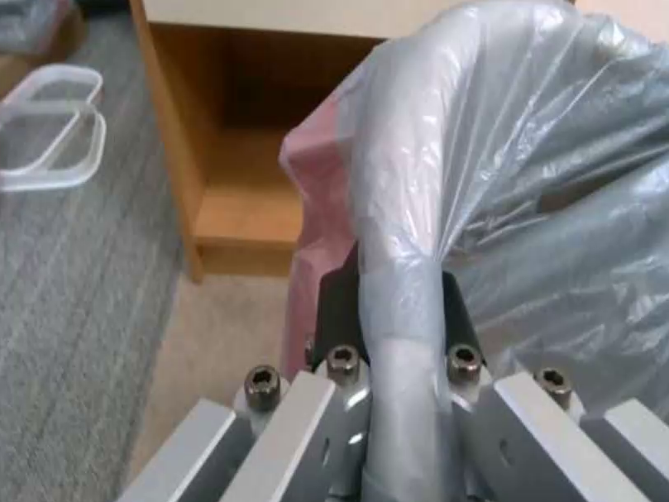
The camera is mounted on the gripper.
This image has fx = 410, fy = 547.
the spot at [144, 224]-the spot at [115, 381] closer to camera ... The spot at [115, 381].
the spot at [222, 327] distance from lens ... 20.4 inches.
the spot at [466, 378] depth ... 3.8 inches.
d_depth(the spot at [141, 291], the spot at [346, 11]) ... 7.6 inches.
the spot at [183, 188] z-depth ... 18.6 inches.
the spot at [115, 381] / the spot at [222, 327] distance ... 5.1 inches.
